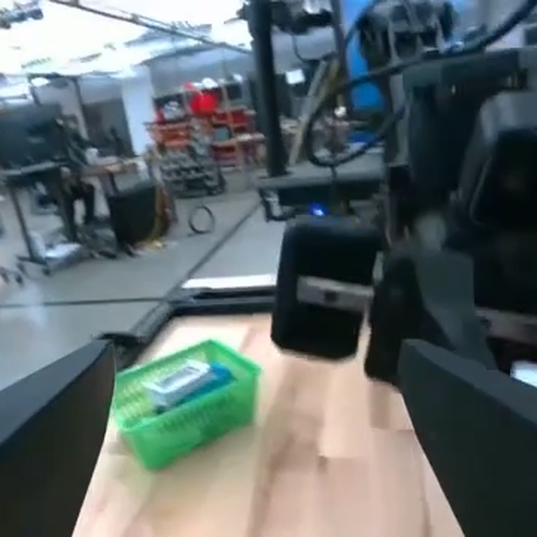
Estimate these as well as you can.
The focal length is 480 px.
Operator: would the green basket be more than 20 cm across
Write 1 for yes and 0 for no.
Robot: 0
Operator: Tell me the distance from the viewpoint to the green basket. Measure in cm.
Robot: It's roughly 45.4 cm from the lens.
